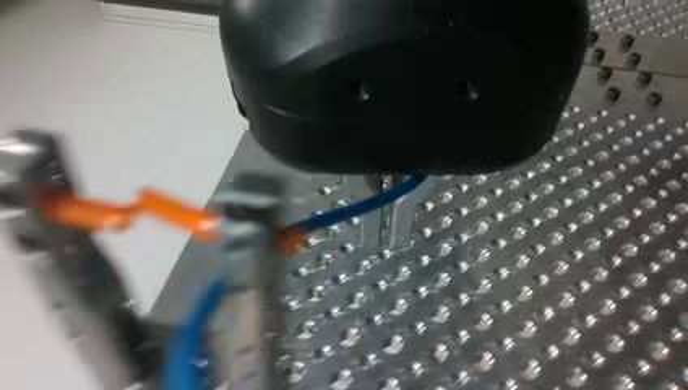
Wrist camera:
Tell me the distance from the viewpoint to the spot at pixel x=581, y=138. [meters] 0.336 m.
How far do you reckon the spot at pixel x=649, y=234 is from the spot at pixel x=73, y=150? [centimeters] 36.0 cm.
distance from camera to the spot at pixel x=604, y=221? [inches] 11.1 in.
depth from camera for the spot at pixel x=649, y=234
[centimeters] 27.7 cm.
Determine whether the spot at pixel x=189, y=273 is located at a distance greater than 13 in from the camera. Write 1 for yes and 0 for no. 0
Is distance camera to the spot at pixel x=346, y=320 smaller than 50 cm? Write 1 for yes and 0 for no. 1
